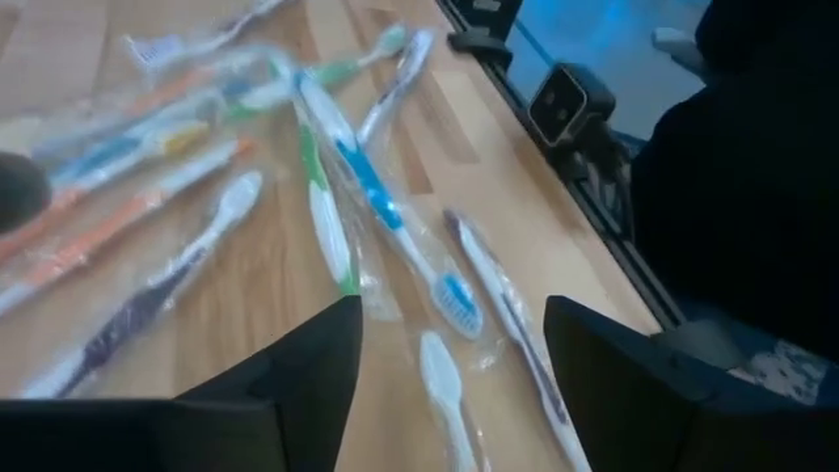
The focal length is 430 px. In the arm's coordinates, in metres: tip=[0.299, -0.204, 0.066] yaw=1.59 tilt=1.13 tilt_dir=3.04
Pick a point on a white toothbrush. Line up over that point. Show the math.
White toothbrush: at (439, 382)
Going straight down, the gripper lands at: (402, 420)
Offset right in the picture ≈ 0.011 m
Offset up in the picture ≈ 0.012 m
Picture right, in the arm's axes = (cos(yaw), sin(yaw)) = (cos(1.59), sin(1.59)) = (-0.019, 1.000)
Picture up, in the arm's axes = (-sin(yaw), cos(yaw)) = (-1.000, -0.019)
Move = offset right · picture right + offset up · picture up = 0.011 · (-0.019, 1.000) + 0.012 · (-1.000, -0.019) = (-0.012, 0.011) m
Goal = tip + move = (0.299, -0.204) + (-0.012, 0.011) = (0.287, -0.193) m
Length of the move = √((-0.012)² + 0.011²) = 0.016 m
Lined up to begin with (within 0.02 m)? 0.016 < 0.02, so yes
